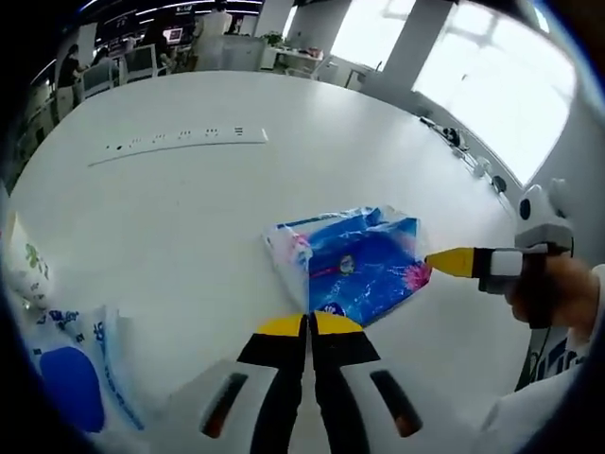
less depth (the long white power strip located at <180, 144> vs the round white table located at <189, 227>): the round white table
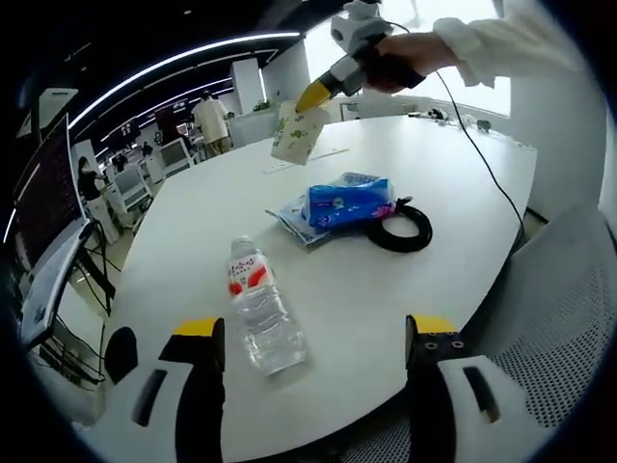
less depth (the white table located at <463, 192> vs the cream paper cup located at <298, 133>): the cream paper cup
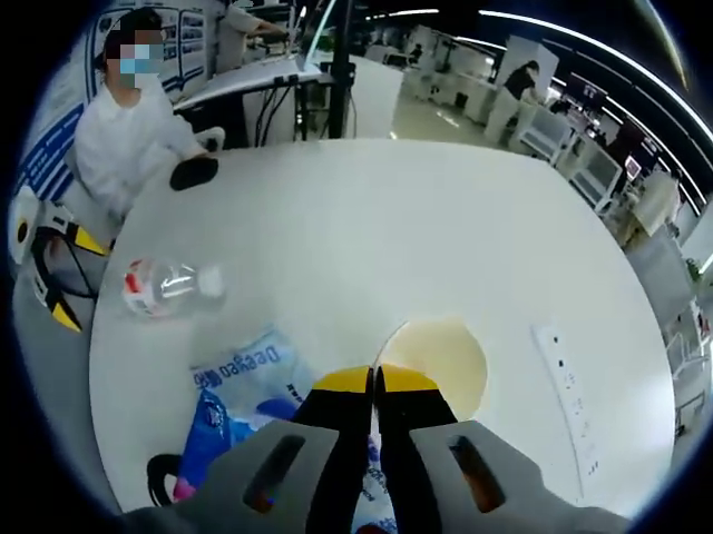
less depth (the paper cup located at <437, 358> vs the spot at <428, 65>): the paper cup located at <437, 358>
